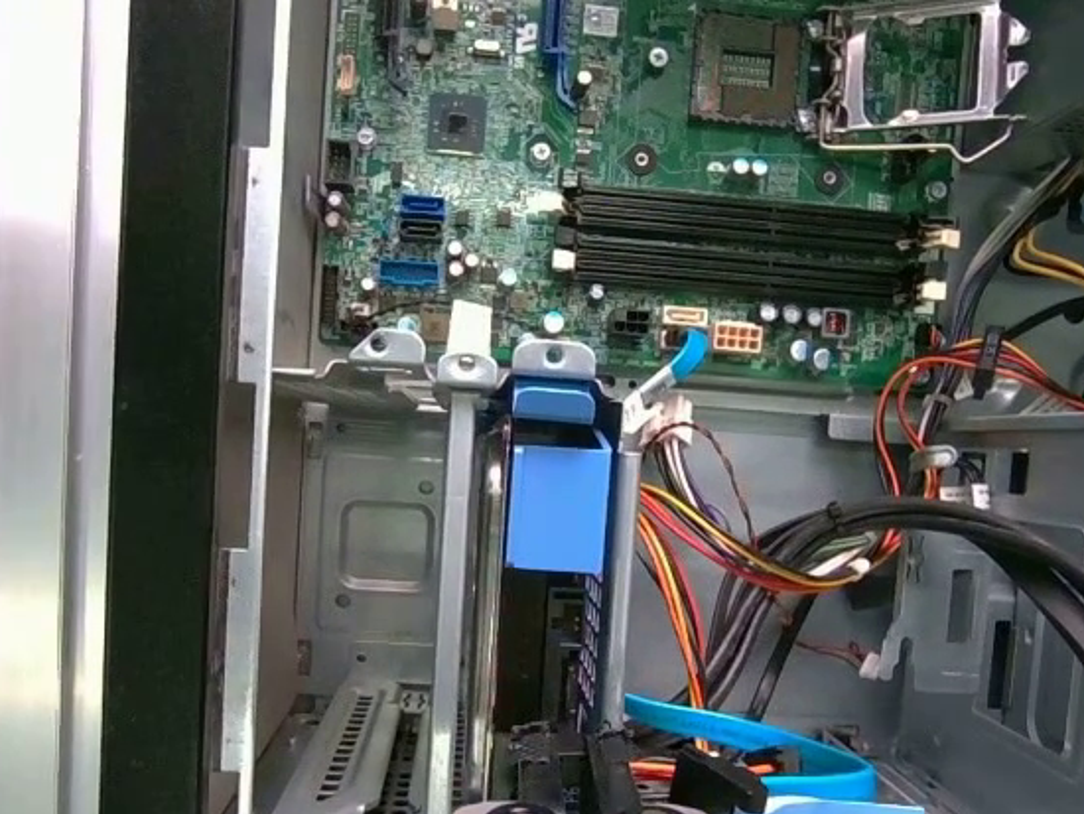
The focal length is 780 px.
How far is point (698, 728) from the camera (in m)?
0.219
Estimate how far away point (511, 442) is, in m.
0.167
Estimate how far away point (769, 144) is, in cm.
30.3
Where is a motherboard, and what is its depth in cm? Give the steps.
Pixel: (604, 172)
Endpoints: (326, 167), (946, 201)
Size in pixels = √((946 - 326)² + (201 - 167)²) = 621 px
Physical size ≈ 24.4 cm
Depth = focal length · physical size / size in pixels = 780 · 24.4 / 621 = 30.6 cm
